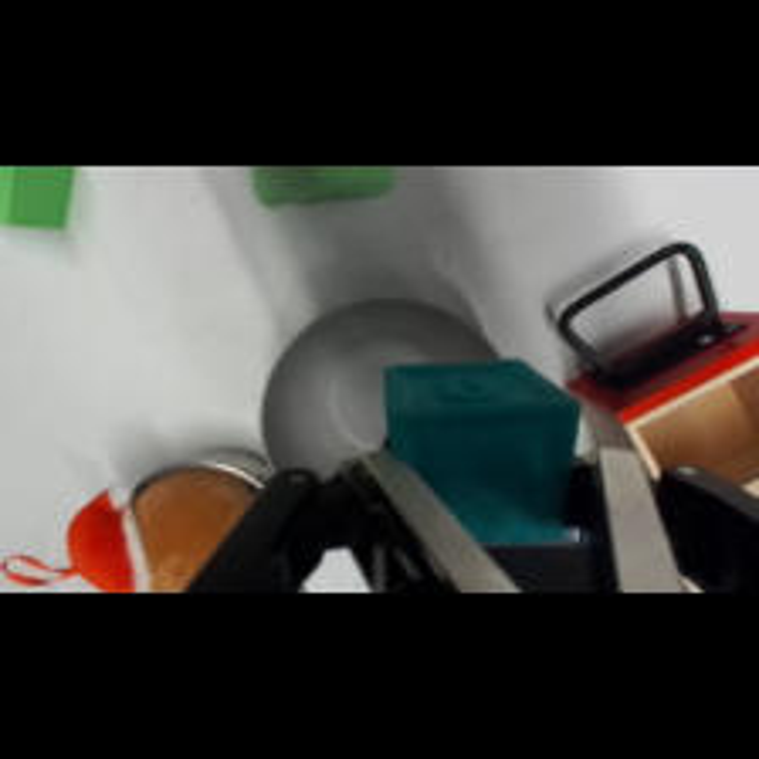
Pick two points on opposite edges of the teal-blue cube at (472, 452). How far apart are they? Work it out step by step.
Actual size ≈ 5.2 cm
Opposite edges: (394, 452), (574, 452)
Size in pixels = 574 − 394 = 180 px
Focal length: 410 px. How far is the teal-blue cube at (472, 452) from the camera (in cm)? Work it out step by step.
Depth = focal length × actual size / size in pixels = 410 × 5.2 / 180 = 11.8 cm
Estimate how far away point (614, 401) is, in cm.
26.4
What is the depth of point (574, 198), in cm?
28.9
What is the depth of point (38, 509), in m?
0.36
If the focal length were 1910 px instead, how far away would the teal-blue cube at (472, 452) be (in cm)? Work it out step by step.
Depth = focal length × actual size / size in pixels = 1910 × 5.2 / 180 = 55.2 cm
